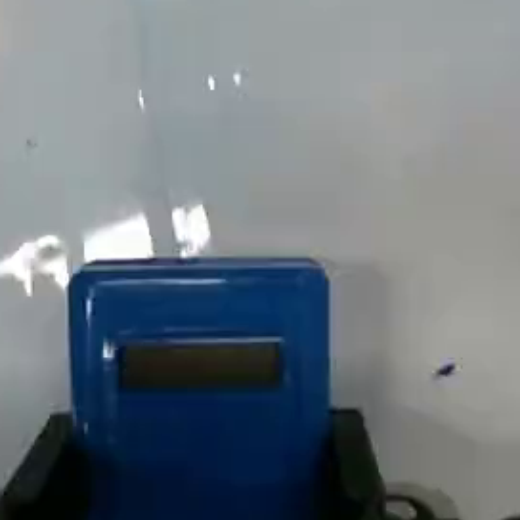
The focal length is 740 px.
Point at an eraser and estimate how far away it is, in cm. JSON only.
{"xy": [195, 375], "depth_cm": 13.3}
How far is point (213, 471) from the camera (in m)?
0.13
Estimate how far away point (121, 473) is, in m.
0.13
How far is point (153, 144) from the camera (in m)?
0.19
